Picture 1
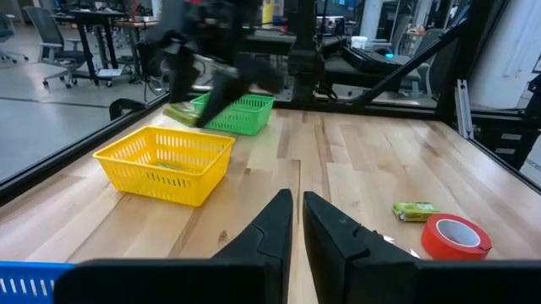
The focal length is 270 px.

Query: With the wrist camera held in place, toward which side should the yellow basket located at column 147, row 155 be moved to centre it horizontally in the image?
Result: right
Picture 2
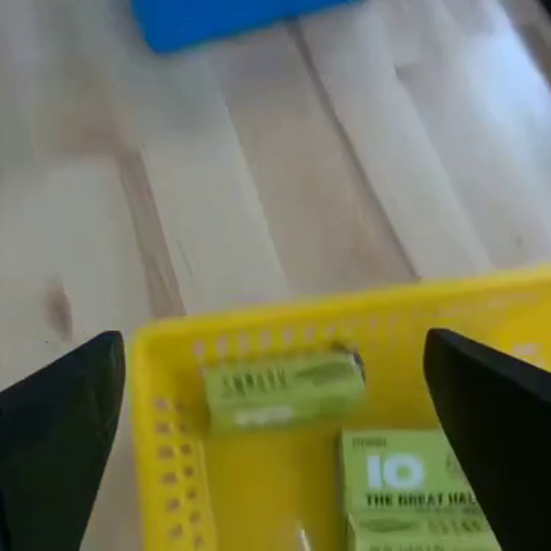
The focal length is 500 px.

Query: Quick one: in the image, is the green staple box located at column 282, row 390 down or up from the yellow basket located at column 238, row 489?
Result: up
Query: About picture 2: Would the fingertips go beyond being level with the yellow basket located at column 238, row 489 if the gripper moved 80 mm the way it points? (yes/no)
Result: yes
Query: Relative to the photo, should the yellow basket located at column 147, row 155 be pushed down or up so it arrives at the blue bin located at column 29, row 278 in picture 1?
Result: down
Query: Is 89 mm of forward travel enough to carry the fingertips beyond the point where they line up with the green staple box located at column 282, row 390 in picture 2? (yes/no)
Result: yes
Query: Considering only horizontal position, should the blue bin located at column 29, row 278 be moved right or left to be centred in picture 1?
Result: right
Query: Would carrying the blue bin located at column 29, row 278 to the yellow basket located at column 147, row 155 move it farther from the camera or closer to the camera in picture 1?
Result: farther
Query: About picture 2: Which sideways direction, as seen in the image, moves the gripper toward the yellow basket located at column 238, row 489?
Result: left
